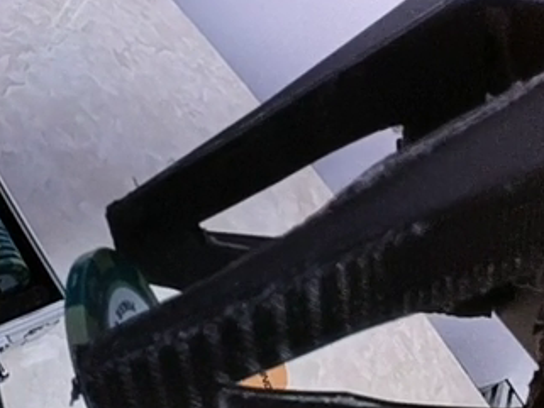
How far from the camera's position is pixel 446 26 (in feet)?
0.321

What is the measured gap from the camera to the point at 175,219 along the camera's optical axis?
9.7cm

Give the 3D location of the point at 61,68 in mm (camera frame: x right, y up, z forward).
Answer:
(-150, 98, 405)

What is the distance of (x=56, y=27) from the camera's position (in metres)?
0.436

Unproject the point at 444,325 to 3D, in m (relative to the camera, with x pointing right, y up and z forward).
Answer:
(0.200, -0.138, 0.660)

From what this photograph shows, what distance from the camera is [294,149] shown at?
9.8 cm

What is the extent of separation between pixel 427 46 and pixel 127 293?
64 millimetres

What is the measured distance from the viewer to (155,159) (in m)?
0.417

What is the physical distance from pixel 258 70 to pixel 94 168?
1.260 feet

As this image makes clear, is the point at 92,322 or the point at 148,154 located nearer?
the point at 92,322

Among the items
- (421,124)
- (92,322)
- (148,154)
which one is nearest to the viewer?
(92,322)

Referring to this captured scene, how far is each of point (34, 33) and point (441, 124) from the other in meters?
0.383

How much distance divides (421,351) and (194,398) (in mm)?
501

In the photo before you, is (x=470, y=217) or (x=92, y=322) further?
(x=92, y=322)

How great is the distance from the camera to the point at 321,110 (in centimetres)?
9.7

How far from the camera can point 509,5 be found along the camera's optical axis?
0.092m

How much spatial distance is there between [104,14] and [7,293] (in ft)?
1.166

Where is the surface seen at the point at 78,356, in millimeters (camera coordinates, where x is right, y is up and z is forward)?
(-22, -18, 65)

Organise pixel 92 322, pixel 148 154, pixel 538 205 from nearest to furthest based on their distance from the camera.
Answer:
pixel 538 205 < pixel 92 322 < pixel 148 154

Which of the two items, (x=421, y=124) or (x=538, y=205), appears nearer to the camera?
(x=538, y=205)

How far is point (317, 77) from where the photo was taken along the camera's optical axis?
0.324 feet

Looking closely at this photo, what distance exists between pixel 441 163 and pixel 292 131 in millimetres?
44

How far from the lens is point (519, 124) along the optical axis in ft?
0.178
